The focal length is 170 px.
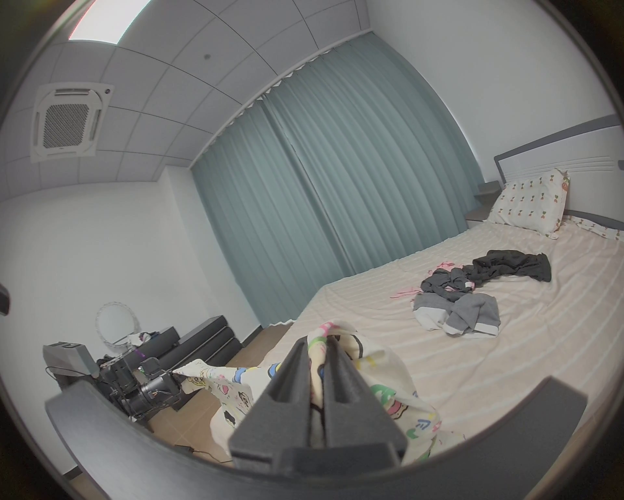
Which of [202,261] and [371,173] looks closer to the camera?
[371,173]

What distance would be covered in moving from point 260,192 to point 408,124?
70.80 inches

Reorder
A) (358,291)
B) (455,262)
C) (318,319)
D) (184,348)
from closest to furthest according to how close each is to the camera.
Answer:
(455,262) < (318,319) < (358,291) < (184,348)

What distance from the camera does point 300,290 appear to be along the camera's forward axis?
206.7 cm

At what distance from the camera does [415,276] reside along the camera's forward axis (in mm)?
928

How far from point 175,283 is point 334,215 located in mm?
2271

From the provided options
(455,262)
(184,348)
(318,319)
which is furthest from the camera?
(184,348)

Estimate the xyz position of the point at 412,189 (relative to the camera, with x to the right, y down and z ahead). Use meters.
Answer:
(0.973, -0.584, 1.416)

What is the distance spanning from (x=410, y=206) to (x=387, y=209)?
22.8cm

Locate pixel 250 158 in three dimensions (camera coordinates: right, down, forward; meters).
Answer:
(-0.769, -1.161, 1.896)

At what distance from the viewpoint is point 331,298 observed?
4.283 ft

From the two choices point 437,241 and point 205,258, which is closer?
point 437,241

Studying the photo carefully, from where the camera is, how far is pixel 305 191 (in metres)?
1.76

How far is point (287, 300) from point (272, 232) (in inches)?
35.48

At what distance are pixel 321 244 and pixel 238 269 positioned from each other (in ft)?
4.32

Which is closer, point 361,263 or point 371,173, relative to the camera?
point 371,173

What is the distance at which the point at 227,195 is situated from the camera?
2.13m

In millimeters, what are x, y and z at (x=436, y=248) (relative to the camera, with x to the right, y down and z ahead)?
(972, -15, 1122)

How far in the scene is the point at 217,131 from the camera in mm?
1944

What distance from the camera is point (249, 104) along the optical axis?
1.74m

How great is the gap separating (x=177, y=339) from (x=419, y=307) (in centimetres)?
215.8

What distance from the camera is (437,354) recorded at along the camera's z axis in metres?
0.39

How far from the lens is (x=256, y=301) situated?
7.699ft
